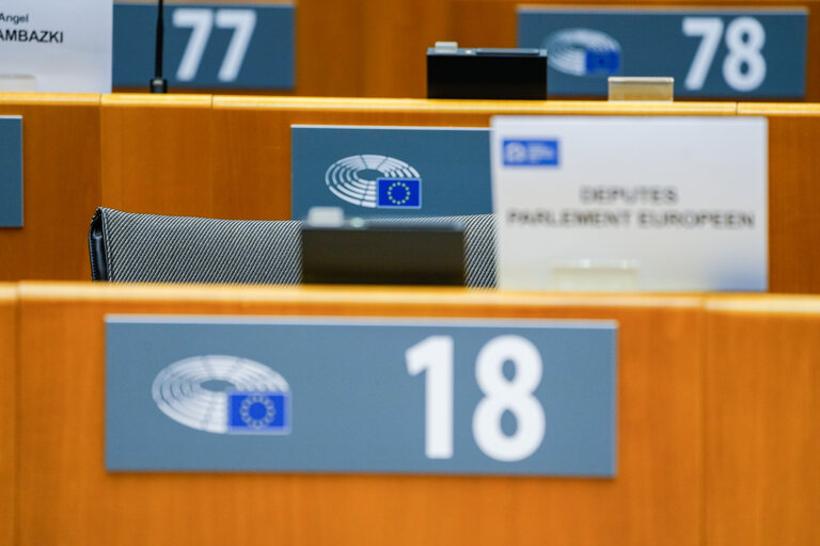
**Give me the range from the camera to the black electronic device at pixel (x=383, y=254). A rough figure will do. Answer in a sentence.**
The black electronic device at pixel (x=383, y=254) lies at roughly 200cm from the camera.

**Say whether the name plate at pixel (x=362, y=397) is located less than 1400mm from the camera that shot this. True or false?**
false

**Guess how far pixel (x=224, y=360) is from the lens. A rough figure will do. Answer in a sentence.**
From the lens, pixel (x=224, y=360) is about 187cm away.

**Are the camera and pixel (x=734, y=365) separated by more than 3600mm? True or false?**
false

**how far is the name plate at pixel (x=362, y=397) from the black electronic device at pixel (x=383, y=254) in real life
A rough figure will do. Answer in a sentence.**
The black electronic device at pixel (x=383, y=254) and the name plate at pixel (x=362, y=397) are 20cm apart.

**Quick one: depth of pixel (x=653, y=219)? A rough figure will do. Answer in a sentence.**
The range from the camera to pixel (x=653, y=219) is 193cm.

